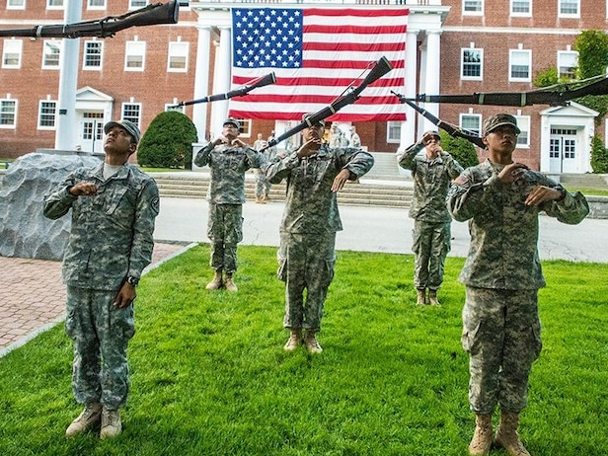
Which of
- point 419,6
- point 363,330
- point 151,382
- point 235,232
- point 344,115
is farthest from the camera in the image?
point 419,6

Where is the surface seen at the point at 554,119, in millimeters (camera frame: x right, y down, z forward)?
(15457, -6686, 30437)

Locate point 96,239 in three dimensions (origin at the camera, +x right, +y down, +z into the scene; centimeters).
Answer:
(-134, 7, 310)

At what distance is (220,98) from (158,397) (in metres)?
3.76

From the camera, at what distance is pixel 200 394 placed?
12.0ft

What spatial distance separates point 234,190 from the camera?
673cm

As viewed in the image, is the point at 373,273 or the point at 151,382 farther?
the point at 373,273

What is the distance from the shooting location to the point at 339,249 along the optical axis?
981cm

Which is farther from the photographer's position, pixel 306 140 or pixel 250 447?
pixel 306 140

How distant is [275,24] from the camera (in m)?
21.3

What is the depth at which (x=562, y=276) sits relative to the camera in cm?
801

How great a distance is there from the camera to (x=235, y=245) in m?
6.64

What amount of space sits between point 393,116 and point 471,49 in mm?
13784

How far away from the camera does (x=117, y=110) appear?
3256 centimetres

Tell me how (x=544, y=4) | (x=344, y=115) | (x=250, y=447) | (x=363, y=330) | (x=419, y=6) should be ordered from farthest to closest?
(x=544, y=4)
(x=419, y=6)
(x=344, y=115)
(x=363, y=330)
(x=250, y=447)

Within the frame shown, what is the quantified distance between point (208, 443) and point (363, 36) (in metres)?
21.4

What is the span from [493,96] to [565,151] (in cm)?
3180

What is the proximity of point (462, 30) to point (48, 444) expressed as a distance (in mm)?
33673

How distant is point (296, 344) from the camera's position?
185 inches

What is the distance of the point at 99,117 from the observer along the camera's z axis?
108 ft

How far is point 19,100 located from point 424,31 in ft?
89.0

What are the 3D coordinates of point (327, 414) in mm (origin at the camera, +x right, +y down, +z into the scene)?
(164, 1328, 3485)

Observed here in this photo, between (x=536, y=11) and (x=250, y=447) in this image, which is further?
(x=536, y=11)
